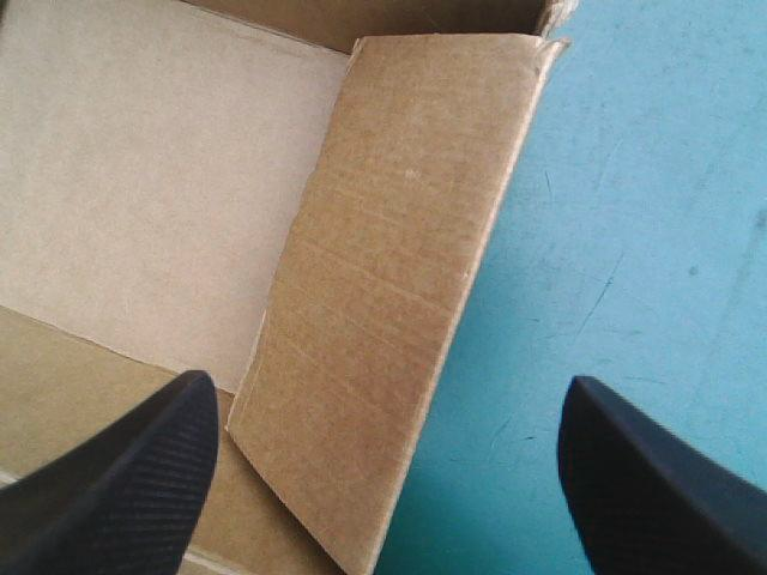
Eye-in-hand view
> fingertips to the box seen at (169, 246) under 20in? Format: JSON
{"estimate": true}
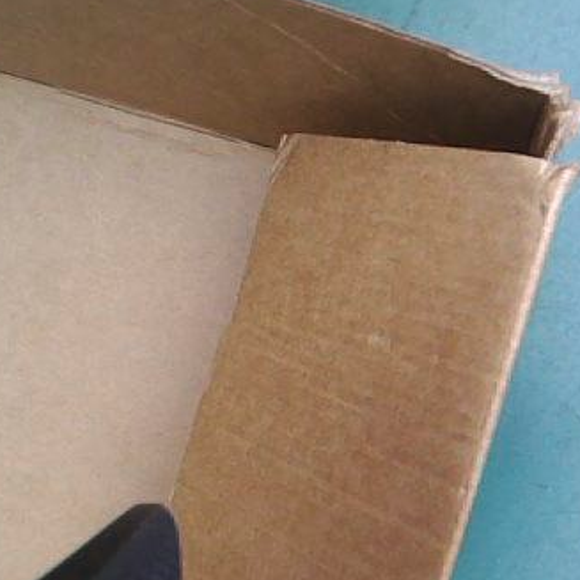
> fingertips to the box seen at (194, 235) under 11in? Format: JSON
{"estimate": true}
